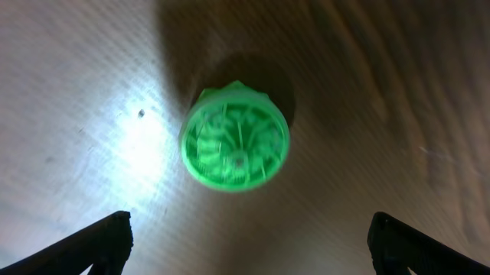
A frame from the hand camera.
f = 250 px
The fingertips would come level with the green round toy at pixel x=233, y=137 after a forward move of 0.030 m.
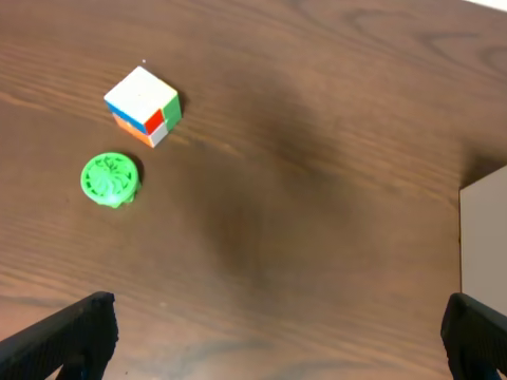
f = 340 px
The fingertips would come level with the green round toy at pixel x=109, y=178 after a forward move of 0.230 m.
